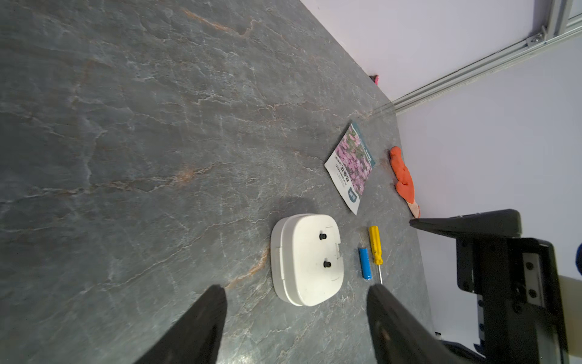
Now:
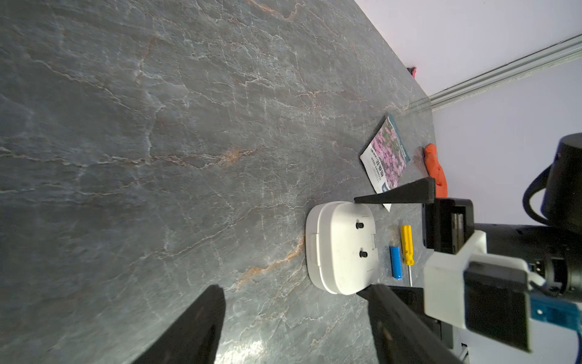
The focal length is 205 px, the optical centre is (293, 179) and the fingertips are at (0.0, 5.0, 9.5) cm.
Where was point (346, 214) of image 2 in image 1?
[309, 226]
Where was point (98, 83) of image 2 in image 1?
[25, 112]
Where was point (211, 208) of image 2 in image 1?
[162, 231]
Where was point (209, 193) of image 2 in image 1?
[159, 216]
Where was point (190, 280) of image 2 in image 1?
[140, 309]
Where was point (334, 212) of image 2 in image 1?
[296, 225]
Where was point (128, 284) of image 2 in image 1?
[65, 322]
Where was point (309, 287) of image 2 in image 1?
[274, 299]
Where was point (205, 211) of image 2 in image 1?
[156, 235]
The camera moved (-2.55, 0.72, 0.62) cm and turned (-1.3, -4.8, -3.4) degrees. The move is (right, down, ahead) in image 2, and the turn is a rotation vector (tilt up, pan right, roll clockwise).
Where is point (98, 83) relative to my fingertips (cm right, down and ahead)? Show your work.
Match in image 1: (25, 112)
Lens distortion: small
Corrected for the turn = (25, 112) rotated by (1.3, 4.8, 3.4) degrees = (69, 100)
Parallax in x = 69 - 98 = -29 px
Pixels from centre = 69 - 293 = -224 px
Depth = (focal length × move right - pixels from centre × move ahead) / parallax = (205 × (-2.55) - (-224) × 0.62) / (-29) = (-522.75 - (-138.88)) / (-29) = -383.87 / (-29) = 13.2 cm
Right of the camera ≈ -12.6 cm
Down from the camera ≈ -5.8 cm
From the fingertips = (right, down, depth) - fingertips = (-12.6, -5.8, 13.2) - (0.0, 5.0, 9.5) = (-12.6, -10.8, 3.7) cm
If I closed now, would that point be between the fingertips? no
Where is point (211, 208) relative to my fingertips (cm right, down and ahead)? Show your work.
Match in image 1: (162, 231)
Lens distortion: small
Corrected for the turn = (162, 231) rotated by (1.3, 4.8, 3.4) degrees = (183, 217)
Parallax in x = 183 - 211 = -28 px
Pixels from centre = 183 - 293 = -110 px
Depth = (focal length × move right - pixels from centre × move ahead) / parallax = (205 × (-2.55) - (-110) × 0.62) / (-28) = (-522.75 - (-68.2)) / (-28) = -454.55 / (-28) = 16.2 cm
Right of the camera = (x - centre x) × depth / focal length = (211 - 293) × 16.2 / 205 = -6.5 cm
Down from the camera = (y - centre y) × depth / focal length = (208 - 179) × 16.2 / 205 = 2.3 cm
From the fingertips = (right, down, depth) - fingertips = (-6.5, 2.3, 16.2) - (0.0, 5.0, 9.5) = (-6.5, -2.7, 6.7) cm
If I closed now, would that point be between the fingertips? no
